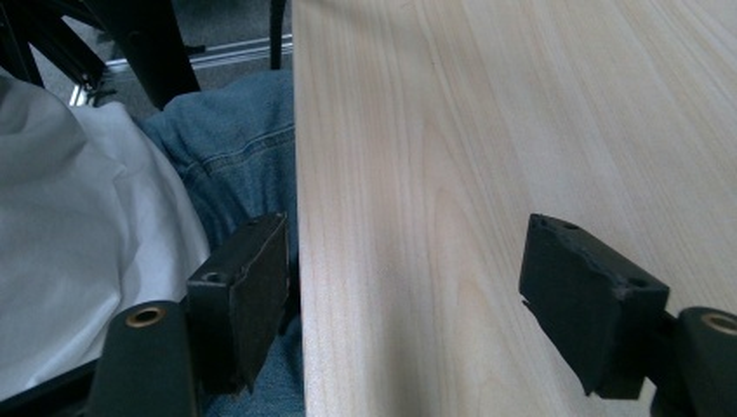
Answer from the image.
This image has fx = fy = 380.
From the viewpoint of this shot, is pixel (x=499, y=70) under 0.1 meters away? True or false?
false
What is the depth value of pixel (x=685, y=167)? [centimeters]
roughly 16.3 centimeters
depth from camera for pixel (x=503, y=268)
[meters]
roughly 0.153 meters
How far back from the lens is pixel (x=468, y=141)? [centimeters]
roughly 18.2 centimeters
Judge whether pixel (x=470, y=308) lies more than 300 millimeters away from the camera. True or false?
false
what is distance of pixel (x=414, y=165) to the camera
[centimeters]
roughly 17.9 centimeters
